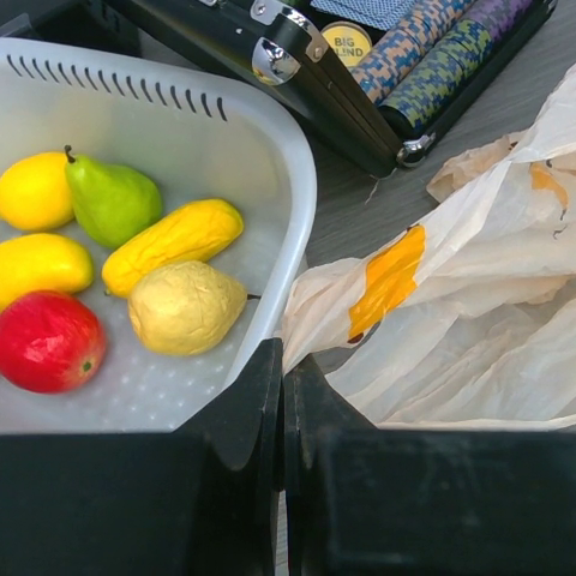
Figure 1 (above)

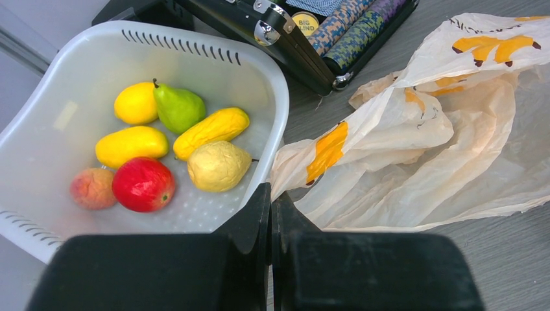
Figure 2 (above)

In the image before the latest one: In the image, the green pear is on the left.
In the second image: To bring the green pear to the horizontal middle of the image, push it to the right.
